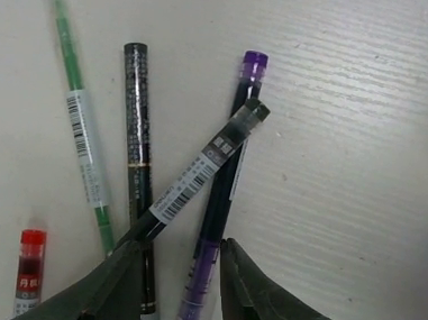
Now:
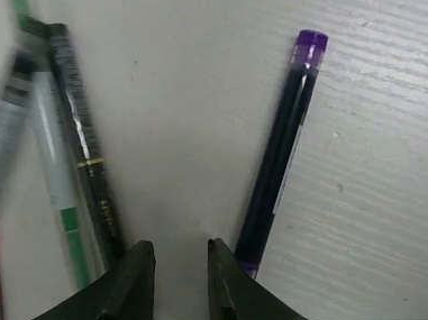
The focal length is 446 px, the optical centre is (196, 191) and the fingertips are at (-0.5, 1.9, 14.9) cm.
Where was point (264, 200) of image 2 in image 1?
[221, 190]
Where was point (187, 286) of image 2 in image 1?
[162, 267]
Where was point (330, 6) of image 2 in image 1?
[269, 32]
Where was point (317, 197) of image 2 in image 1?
[265, 186]
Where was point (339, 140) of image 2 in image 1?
[281, 139]
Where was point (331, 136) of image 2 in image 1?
[275, 135]
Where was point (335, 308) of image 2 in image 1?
[285, 279]
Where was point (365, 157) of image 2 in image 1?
[302, 152]
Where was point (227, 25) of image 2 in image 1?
[187, 48]
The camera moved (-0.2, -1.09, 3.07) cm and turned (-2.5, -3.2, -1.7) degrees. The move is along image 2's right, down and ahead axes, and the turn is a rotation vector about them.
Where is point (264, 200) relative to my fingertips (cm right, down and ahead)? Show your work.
In image 1: (221, 190)
Lens distortion: small
With the camera's turn undone = (221, 190) rotated by (2.5, 3.2, 1.7) degrees = (246, 172)
Disparity in y = 172 - 200 = -28 px
Pixels from centre = 172 - 191 = -19 px
Depth = (focal length * move down - pixels from centre * move ahead) / disparity = (446 * (-1.09) - (-19) * 3.07) / (-28) = (-486.14 - (-58.33)) / (-28) = -427.81 / (-28) = 15.3 cm
Right of the camera = (x - centre x) * depth / focal length = (264 - 196) * 15.3 / 446 = 2.3 cm
Down from the camera = (y - centre y) * depth / focal length = (200 - 191) * 15.3 / 446 = 0.3 cm
From the fingertips = (right, down, depth) - fingertips = (2.3, 0.3, 15.3) - (-0.5, 1.9, 14.9) = (2.8, -1.6, 0.4) cm
Between the fingers? maybe
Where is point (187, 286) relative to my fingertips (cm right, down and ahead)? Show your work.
In image 1: (162, 267)
Lens distortion: small
With the camera's turn undone = (162, 267) rotated by (2.5, 3.2, 1.7) degrees = (185, 246)
Disparity in y = 246 - 286 = -40 px
Pixels from centre = 246 - 191 = 55 px
Depth = (focal length * move down - pixels from centre * move ahead) / disparity = (446 * (-1.09) - 55 * 3.07) / (-40) = (-486.14 - 168.85) / (-40) = -654.99 / (-40) = 16.4 cm
Right of the camera = (x - centre x) * depth / focal length = (187 - 196) * 16.4 / 446 = -0.3 cm
Down from the camera = (y - centre y) * depth / focal length = (286 - 191) * 16.4 / 446 = 3.5 cm
From the fingertips = (right, down, depth) - fingertips = (-0.3, 3.5, 16.4) - (-0.5, 1.9, 14.9) = (0.2, 1.6, 1.5) cm
Between the fingers? no
